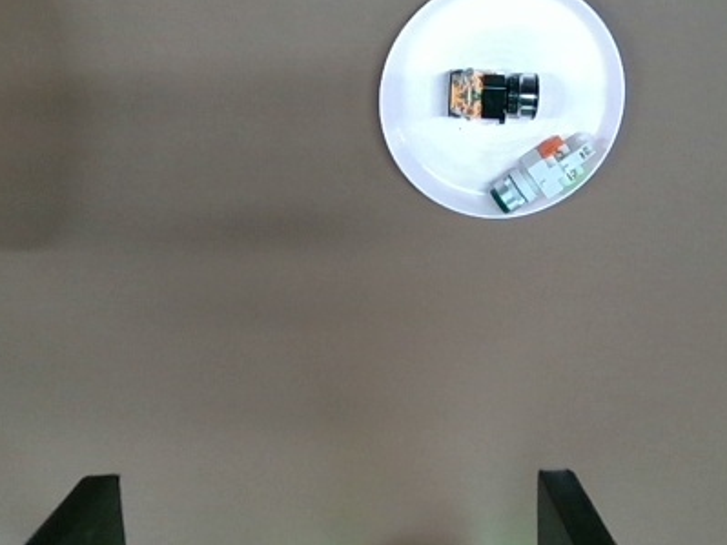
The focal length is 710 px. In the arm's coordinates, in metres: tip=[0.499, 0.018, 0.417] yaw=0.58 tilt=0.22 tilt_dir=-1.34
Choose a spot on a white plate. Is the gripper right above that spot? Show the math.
White plate: pixel (511, 24)
Where the gripper would land: (396, 136)
Offset right in the picture ~ 0.084 m
Offset up in the picture ~ 0.083 m
Picture right, in the arm's axes = (cos(yaw), sin(yaw)) = (cos(0.58), sin(0.58)) = (0.836, 0.548)
Picture up, in the arm's axes = (-sin(yaw), cos(yaw)) = (-0.548, 0.836)
Move = offset right * picture right + offset up * picture up = 0.084 * (0.836, 0.548) + 0.083 * (-0.548, 0.836) = (0.025, 0.115) m
New position = tip + move = (0.499, 0.018) + (0.025, 0.115) = (0.524, 0.133) m
Length of the move = sqrt(0.025**2 + 0.115**2) = 0.118 m
Lined up (within 0.02 m)? 0.118 >= 0.02, so no
